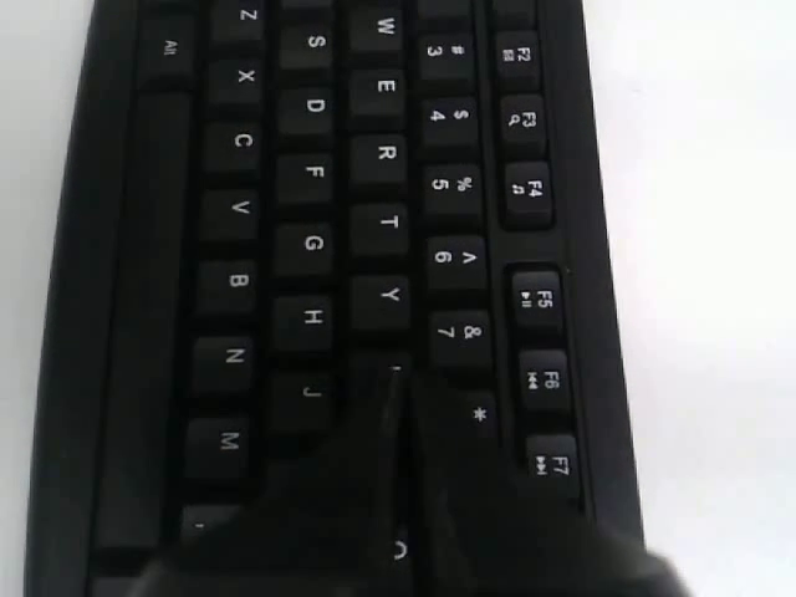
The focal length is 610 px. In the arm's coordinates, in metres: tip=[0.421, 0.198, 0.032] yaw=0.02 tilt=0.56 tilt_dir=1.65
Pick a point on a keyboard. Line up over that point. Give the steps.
Keyboard: at (321, 193)
Where the gripper would land: (405, 438)
Error right in the picture ≈ -0.022 m
Error up in the picture ≈ 0.060 m
Picture right, in the arm's axes = (cos(yaw), sin(yaw)) = (cos(0.02), sin(0.02)) = (1.000, 0.020)
Picture up, in the arm's axes = (-sin(yaw), cos(yaw)) = (-0.020, 1.000)
Move = error right × picture right + error up × picture up = -0.022 × (1.000, 0.020) + 0.060 × (-0.020, 1.000) = (-0.023, 0.060) m
Goal = tip + move = (0.421, 0.198) + (-0.023, 0.060) = (0.398, 0.258) m
Length of the move = √((-0.023)² + 0.060²) = 0.064 m
Lined up already (within 0.02 m)? 0.064 ≥ 0.02, so no
